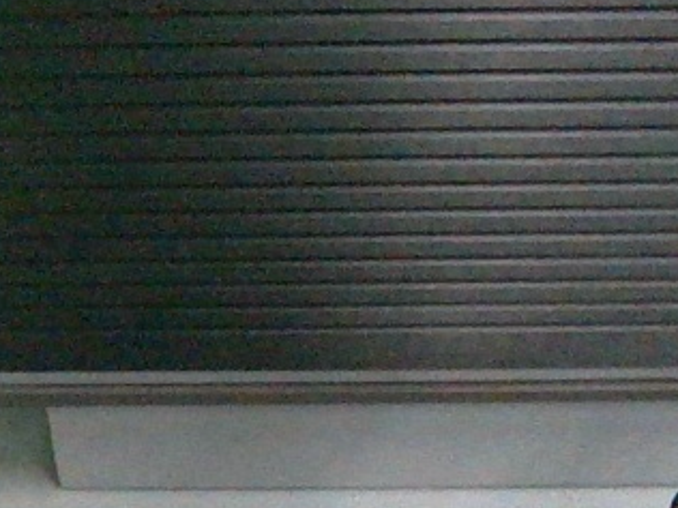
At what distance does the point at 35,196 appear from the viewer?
69.7cm

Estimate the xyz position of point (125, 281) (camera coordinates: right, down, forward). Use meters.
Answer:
(-0.185, 0.024, 0.735)

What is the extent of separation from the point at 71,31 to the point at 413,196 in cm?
29.9

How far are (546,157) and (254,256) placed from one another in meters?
0.249

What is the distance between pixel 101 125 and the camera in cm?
67.7

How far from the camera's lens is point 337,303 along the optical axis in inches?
29.90

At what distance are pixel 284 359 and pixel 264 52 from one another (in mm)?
272

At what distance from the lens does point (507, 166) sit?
28.49 inches

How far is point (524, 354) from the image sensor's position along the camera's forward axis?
79.7 centimetres

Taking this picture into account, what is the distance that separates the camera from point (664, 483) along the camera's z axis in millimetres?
933

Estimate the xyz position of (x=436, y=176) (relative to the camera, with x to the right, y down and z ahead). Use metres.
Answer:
(0.077, -0.062, 0.721)

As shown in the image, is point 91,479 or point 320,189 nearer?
point 320,189

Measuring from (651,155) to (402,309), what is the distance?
234 mm

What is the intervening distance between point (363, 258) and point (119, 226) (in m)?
0.209

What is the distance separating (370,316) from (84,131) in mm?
290

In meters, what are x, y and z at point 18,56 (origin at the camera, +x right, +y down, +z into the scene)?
(-0.245, -0.152, 0.650)

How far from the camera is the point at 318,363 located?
782 millimetres

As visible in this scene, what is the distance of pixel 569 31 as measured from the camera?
685 mm

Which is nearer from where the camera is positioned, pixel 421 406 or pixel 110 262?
pixel 110 262

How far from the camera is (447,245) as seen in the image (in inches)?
29.39
